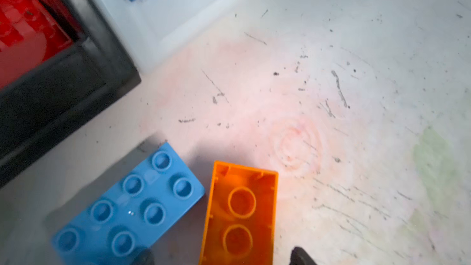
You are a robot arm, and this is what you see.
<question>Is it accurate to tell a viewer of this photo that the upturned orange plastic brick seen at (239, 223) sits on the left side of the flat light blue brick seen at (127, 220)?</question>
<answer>No.</answer>
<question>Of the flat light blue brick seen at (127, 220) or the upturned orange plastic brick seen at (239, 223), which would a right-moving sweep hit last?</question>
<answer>The upturned orange plastic brick.</answer>
